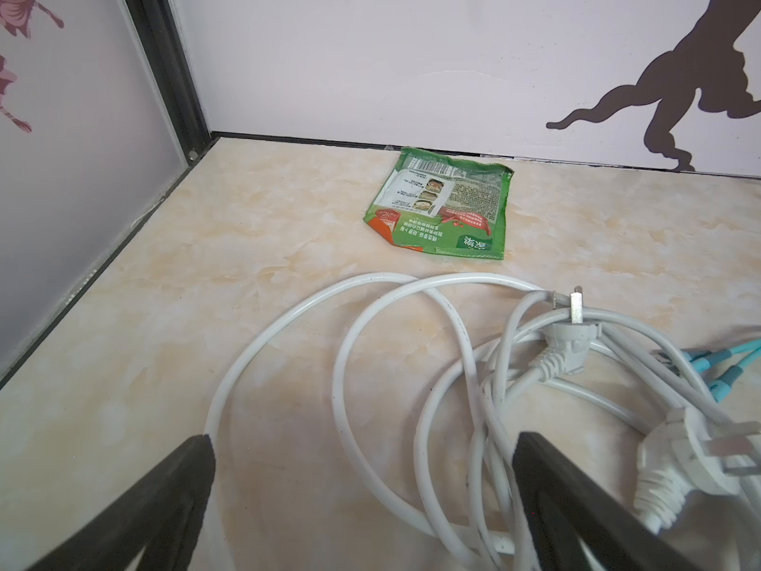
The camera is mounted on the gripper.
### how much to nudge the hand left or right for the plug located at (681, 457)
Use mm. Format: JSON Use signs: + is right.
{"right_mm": 149}

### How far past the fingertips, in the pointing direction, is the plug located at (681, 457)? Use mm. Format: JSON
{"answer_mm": 33}

